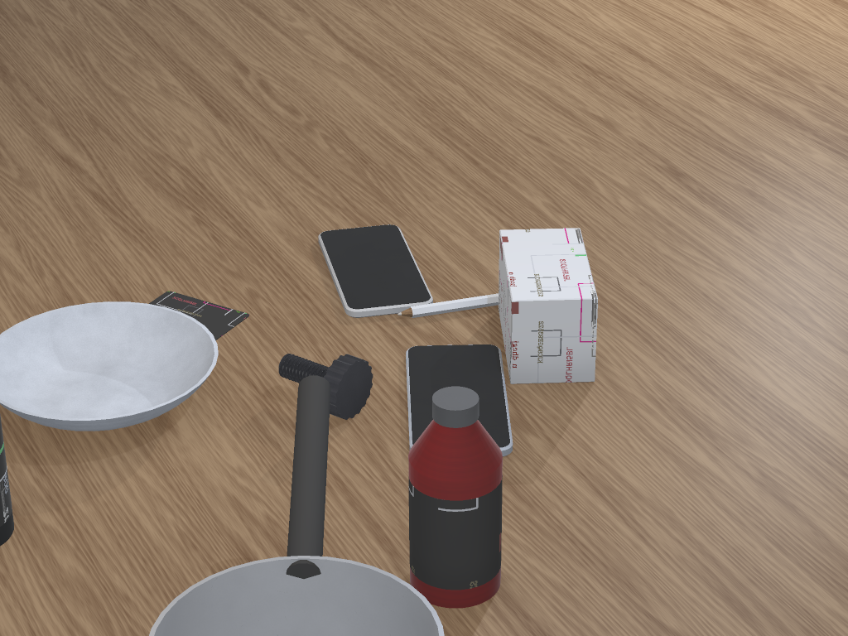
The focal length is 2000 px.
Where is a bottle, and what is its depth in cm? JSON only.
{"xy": [455, 504], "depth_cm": 127.8}
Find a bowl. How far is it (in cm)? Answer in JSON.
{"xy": [103, 364], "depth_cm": 159.4}
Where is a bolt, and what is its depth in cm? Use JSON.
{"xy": [341, 378], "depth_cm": 150.0}
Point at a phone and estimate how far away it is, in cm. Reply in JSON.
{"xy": [373, 270], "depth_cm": 172.5}
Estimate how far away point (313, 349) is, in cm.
162.1
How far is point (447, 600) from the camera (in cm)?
131.5
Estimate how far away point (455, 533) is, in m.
1.289
